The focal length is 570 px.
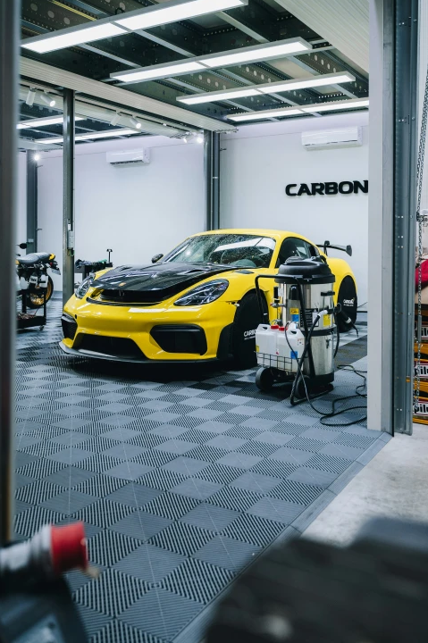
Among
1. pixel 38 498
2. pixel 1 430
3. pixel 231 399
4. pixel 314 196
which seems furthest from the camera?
pixel 314 196

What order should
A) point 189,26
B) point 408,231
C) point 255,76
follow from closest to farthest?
point 408,231, point 189,26, point 255,76

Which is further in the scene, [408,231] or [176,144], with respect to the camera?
[176,144]

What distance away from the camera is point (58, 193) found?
13791 millimetres

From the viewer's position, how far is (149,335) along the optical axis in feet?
14.6

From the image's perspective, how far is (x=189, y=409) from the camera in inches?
151

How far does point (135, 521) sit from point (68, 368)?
3072mm

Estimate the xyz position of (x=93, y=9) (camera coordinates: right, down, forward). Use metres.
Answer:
(-1.27, -3.28, 6.02)

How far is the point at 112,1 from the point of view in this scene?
596 centimetres

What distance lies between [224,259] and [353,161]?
219 inches

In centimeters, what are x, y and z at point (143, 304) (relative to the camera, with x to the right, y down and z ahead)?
(-56, -13, 457)

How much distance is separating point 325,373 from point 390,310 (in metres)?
0.92

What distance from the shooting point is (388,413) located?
11.2ft

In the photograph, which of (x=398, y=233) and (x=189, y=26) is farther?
(x=189, y=26)

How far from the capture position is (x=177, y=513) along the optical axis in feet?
7.57

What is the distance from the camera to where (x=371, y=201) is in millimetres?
3398

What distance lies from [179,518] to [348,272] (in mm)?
5496

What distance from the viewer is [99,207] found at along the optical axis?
13.0m

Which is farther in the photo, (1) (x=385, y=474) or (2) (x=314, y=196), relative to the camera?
(2) (x=314, y=196)

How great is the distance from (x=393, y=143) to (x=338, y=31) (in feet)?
10.9

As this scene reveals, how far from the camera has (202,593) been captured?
176 cm

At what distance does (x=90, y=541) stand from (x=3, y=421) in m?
1.28

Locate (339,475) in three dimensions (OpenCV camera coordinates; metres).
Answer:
(0.60, 0.74, 2.71)
